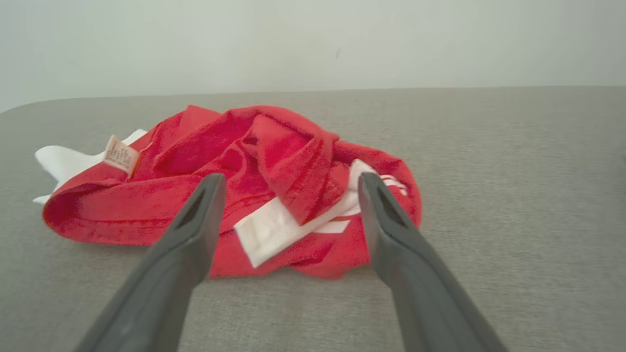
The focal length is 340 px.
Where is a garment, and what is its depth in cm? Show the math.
Position in the image: (248, 176)
Edges: (227, 276), (229, 110)
Size in pixels = √((229 - 227)² + (276 - 110)²) = 166 px
Actual size ≈ 11.7 cm
Distance = focal length · actual size / size in pixels = 340 · 11.7 / 166 = 24.0 cm
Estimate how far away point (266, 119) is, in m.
0.22
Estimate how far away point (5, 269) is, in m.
0.25
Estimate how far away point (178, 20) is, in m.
0.59
